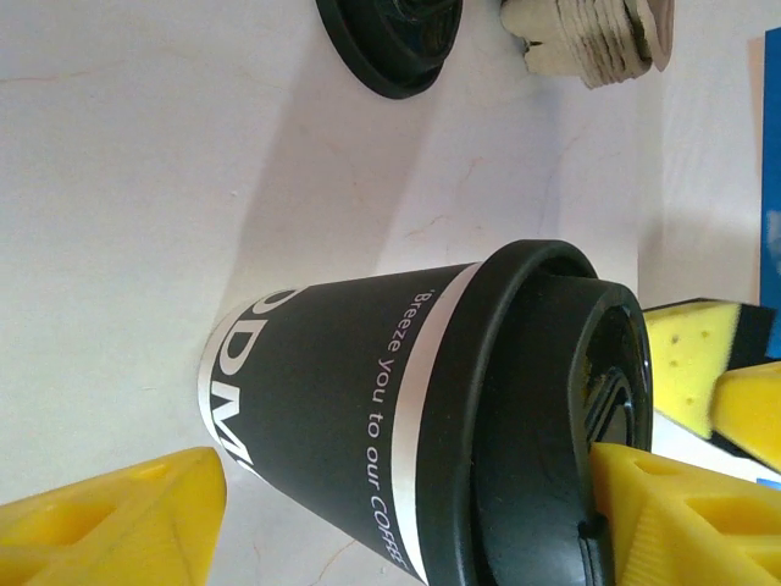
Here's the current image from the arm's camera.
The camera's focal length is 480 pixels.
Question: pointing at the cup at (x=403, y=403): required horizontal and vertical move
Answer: Right by 1 millimeter, up by 16 millimeters

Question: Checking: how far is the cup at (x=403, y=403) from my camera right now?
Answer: 87 millimeters

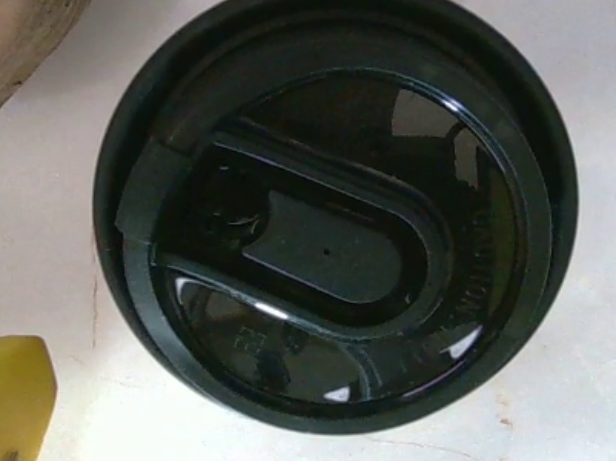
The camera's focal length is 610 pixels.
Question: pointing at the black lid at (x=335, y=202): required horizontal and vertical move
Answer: Left by 3 millimeters, up by 22 millimeters

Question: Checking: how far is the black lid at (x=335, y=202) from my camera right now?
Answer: 96 millimeters

